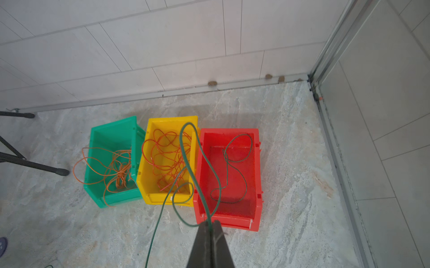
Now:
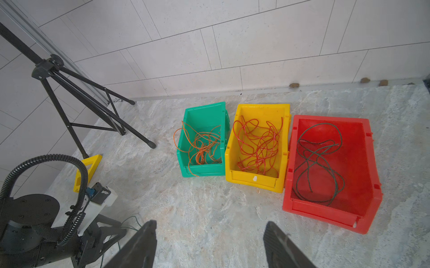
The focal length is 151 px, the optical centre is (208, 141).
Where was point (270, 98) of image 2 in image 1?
[189, 100]
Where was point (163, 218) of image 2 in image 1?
[87, 257]
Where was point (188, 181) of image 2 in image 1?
[111, 209]
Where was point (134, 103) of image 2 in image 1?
[34, 116]
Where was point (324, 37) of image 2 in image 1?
[225, 39]
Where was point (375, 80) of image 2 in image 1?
[275, 75]
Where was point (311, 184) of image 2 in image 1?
[223, 189]
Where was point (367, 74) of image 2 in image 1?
[269, 71]
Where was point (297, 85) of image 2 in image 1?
[215, 83]
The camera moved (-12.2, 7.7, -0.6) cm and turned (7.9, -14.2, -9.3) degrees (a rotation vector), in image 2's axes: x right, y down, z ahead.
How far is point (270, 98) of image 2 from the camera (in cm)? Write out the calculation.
In image 1: (189, 100)
Lens distortion: small
With the camera's turn undone = (189, 100) rotated by (-7.9, 14.2, 9.3) degrees = (232, 122)
Disparity in x = 232 - 270 = -38 px
Pixels from centre = 232 - 208 = 24 px
Depth = (focal length * move right - pixels from centre * move ahead) / disparity = (151 * (-12.2) - 24 * (-0.6)) / (-38) = (-1842.2 - (-14.4)) / (-38) = -1827.8 / (-38) = 48.1 cm
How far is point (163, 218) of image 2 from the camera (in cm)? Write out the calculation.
In image 1: (87, 257)
Lens distortion: small, but non-square pixels can throw off triangulation
Estimated depth ≈ 38.9 cm
